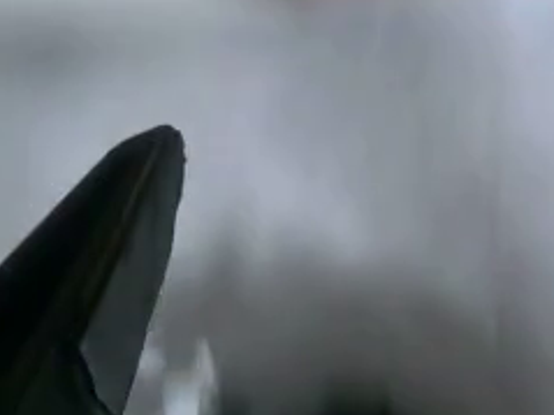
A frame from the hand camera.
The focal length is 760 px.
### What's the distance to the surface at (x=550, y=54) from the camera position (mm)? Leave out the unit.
661

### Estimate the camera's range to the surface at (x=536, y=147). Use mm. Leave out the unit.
673

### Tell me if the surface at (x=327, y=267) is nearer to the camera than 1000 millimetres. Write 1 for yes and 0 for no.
1

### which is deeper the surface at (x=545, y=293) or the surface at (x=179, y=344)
surface at (x=179, y=344)

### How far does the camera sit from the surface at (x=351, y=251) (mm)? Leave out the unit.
744

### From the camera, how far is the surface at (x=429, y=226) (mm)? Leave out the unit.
715

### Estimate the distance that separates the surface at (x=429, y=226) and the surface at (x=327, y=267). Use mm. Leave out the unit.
110

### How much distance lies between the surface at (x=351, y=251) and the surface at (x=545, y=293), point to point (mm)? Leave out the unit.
191

